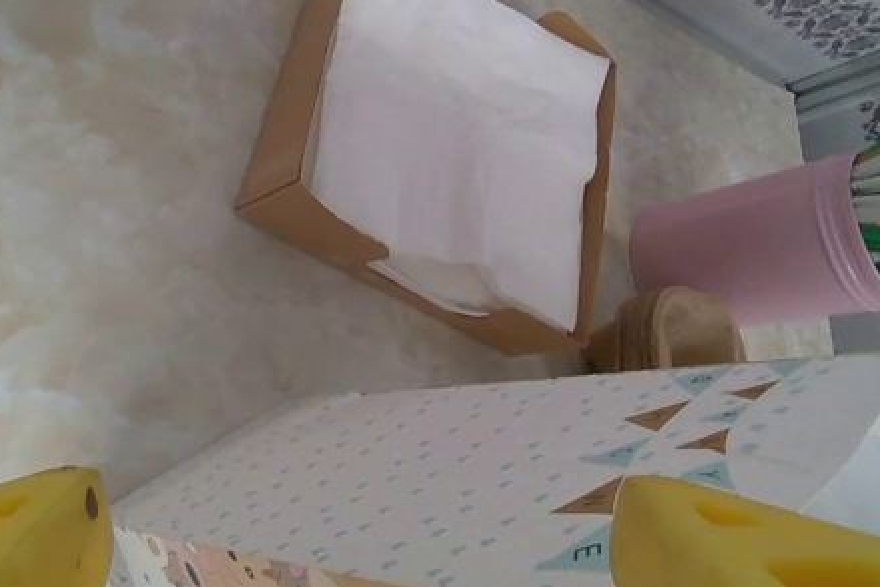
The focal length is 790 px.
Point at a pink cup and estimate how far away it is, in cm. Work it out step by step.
Location: (771, 246)
Opposite edges: (741, 184), (778, 322)
Span in pixels = √((778 − 741)² + (322 − 184)²) = 143 px
True span ≈ 9.8 cm
Depth = focal length × true span ÷ span in pixels = 790 × 9.8 ÷ 143 = 54.1 cm
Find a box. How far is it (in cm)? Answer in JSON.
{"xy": [274, 198], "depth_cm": 37.0}
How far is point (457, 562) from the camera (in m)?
0.16
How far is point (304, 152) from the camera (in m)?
0.36
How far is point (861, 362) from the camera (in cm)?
18.5
